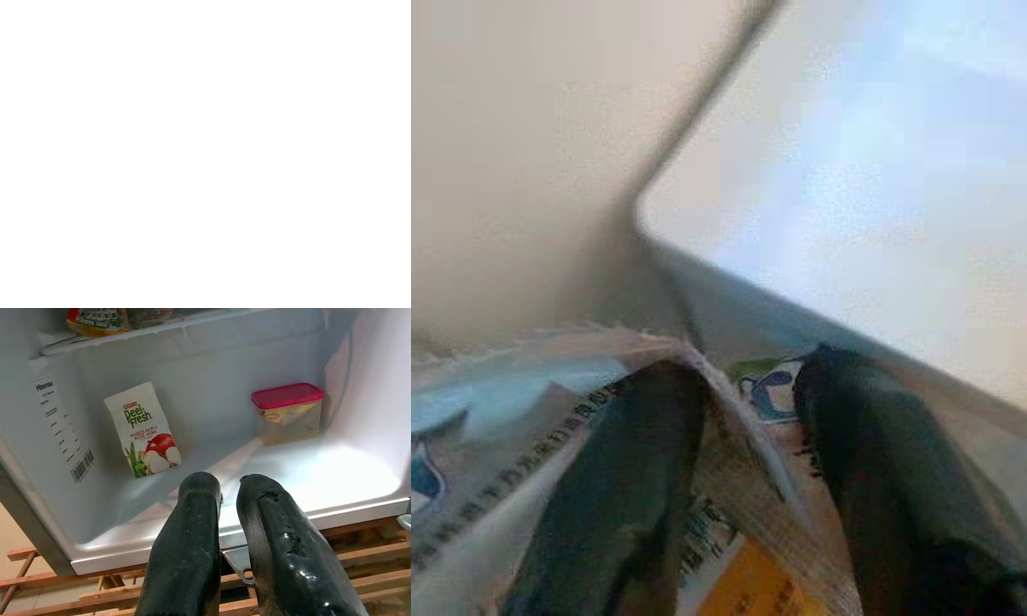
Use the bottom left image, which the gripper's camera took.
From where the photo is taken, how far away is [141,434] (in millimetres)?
384

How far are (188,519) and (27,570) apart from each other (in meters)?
0.389

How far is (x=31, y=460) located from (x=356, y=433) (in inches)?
14.55

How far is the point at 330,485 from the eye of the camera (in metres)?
0.312

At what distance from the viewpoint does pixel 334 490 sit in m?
0.305

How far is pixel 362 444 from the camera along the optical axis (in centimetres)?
33.0

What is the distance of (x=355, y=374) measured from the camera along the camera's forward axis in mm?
322

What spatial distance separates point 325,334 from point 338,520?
10.00 inches

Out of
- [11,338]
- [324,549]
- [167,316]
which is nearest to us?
[324,549]

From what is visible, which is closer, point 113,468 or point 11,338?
point 11,338

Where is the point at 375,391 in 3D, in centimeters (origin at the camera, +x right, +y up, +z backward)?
(18.4, 7.6, -28.9)

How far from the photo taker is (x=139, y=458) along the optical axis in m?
0.386

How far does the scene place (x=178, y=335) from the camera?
0.380 meters

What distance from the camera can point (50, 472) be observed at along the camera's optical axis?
284 millimetres

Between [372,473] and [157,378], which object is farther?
[157,378]

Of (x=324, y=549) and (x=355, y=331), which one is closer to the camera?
(x=324, y=549)

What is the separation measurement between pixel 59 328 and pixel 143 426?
0.159 metres

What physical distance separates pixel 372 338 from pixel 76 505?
37.2 centimetres

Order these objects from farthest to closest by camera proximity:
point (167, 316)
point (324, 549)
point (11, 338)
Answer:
point (167, 316) → point (11, 338) → point (324, 549)

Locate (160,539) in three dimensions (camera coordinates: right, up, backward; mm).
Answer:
(-11, -19, -67)

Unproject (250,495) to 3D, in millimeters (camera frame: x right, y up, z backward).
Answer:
(13, -10, -81)

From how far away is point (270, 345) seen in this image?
0.400 m

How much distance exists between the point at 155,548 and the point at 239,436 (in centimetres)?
38.7
